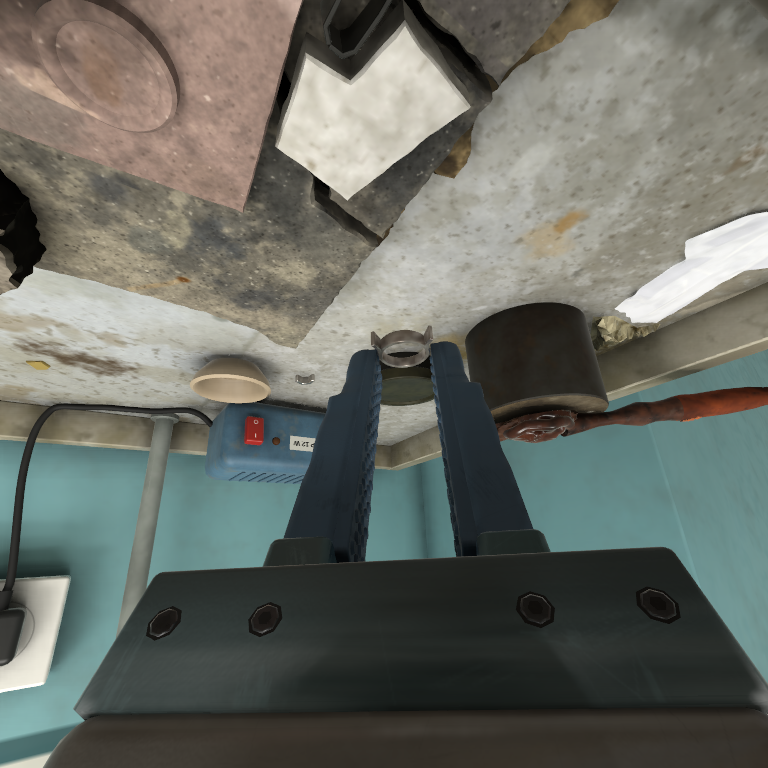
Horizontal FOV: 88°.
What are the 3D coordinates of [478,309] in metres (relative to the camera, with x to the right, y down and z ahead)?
(0.064, -0.050, 0.266)

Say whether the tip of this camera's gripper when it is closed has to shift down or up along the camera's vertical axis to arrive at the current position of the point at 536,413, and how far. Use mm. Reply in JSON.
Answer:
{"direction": "down", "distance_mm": 27}

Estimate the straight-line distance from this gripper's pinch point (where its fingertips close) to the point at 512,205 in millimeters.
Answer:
92

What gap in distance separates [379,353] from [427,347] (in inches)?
0.76

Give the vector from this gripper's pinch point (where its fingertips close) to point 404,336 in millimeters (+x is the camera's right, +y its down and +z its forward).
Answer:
(-1, -10, -15)

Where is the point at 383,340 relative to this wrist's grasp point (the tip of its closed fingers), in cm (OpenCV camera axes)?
(-0.9, -0.9, -1.2)

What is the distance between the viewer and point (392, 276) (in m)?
0.229

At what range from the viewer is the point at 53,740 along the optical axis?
0.354 m

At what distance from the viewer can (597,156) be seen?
0.162 m

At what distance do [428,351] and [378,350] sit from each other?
0.020 metres

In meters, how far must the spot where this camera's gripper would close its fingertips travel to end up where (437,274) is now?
0.085

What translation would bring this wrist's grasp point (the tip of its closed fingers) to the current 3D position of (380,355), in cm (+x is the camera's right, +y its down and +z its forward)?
(-1.1, -0.3, -0.7)

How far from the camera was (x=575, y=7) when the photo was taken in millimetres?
112

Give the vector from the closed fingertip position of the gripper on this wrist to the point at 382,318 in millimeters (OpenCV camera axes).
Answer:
(-10, -36, 103)

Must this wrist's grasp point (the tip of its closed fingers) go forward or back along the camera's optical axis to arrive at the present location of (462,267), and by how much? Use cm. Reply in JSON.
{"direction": "forward", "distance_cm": 5.7}

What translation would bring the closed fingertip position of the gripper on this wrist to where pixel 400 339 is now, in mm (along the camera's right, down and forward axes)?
(-3, -9, -16)

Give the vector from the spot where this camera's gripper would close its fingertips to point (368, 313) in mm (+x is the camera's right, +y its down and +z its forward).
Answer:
(-20, -39, 97)

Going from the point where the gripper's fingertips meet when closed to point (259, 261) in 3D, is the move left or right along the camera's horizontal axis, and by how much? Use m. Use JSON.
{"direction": "left", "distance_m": 0.060}

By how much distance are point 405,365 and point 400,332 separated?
0.065ft

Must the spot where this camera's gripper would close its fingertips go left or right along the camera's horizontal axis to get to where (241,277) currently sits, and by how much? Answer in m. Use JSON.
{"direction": "left", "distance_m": 0.071}
